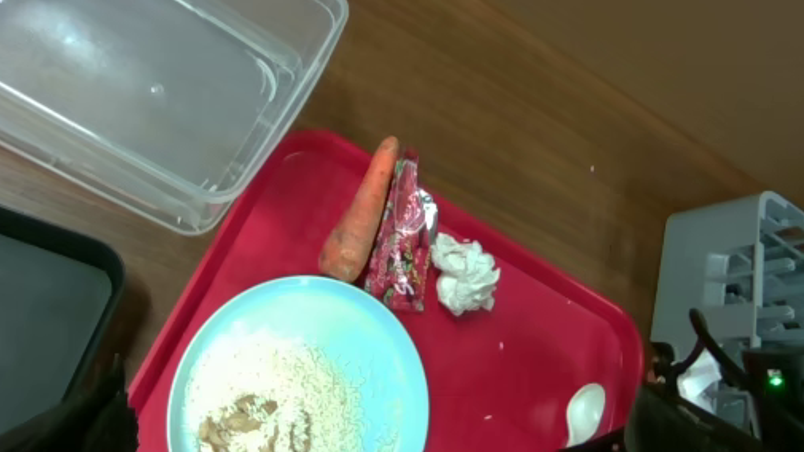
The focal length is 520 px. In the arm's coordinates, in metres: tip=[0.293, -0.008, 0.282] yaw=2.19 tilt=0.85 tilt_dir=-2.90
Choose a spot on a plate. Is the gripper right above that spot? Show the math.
Plate: at (308, 307)
Going straight down, the gripper lands at: (213, 400)
Offset right in the image ≈ 0.062 m
Offset up in the image ≈ 0.066 m
Image right, in the arm's axes = (cos(yaw), sin(yaw)) = (cos(2.19), sin(2.19)) = (-0.580, 0.814)
Image up, in the arm's axes = (-sin(yaw), cos(yaw)) = (-0.814, -0.580)
Move = offset right * image right + offset up * image up = 0.062 * (-0.580, 0.814) + 0.066 * (-0.814, -0.580) = (-0.090, 0.012) m
New position = tip + move = (0.293, -0.008) + (-0.090, 0.012) = (0.203, 0.004) m
Length of the move = sqrt((-0.090)^2 + 0.012^2) = 0.091 m
Lined up (within 0.02 m)? 0.091 >= 0.02, so no
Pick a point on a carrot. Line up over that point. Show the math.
Carrot: at (343, 260)
Going straight down, the gripper lands at: (213, 400)
Offset right in the image ≈ 0.079 m
Offset up in the image ≈ 0.099 m
Image right, in the arm's axes = (cos(yaw), sin(yaw)) = (cos(2.19), sin(2.19)) = (-0.580, 0.814)
Image up, in the arm's axes = (-sin(yaw), cos(yaw)) = (-0.814, -0.580)
Move = offset right * image right + offset up * image up = 0.079 * (-0.580, 0.814) + 0.099 * (-0.814, -0.580) = (-0.126, 0.007) m
New position = tip + move = (0.293, -0.008) + (-0.126, 0.007) = (0.167, -0.001) m
Length of the move = sqrt((-0.126)^2 + 0.007^2) = 0.126 m
Lined up before the move (within 0.02 m)? 0.126 >= 0.02, so no
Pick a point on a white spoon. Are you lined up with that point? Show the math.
White spoon: at (583, 414)
Going straight down, the gripper lands at: (213, 400)
Offset right in the image ≈ 0.319 m
Offset up in the image ≈ -0.010 m
Image right, in the arm's axes = (cos(yaw), sin(yaw)) = (cos(2.19), sin(2.19)) = (-0.580, 0.814)
Image up, in the arm's axes = (-sin(yaw), cos(yaw)) = (-0.814, -0.580)
Move = offset right * image right + offset up * image up = 0.319 * (-0.580, 0.814) + (-0.010) * (-0.814, -0.580) = (-0.177, 0.265) m
New position = tip + move = (0.293, -0.008) + (-0.177, 0.265) = (0.116, 0.257) m
Length of the move = sqrt((-0.177)^2 + 0.265^2) = 0.319 m
Lined up (within 0.02 m)? 0.319 >= 0.02, so no
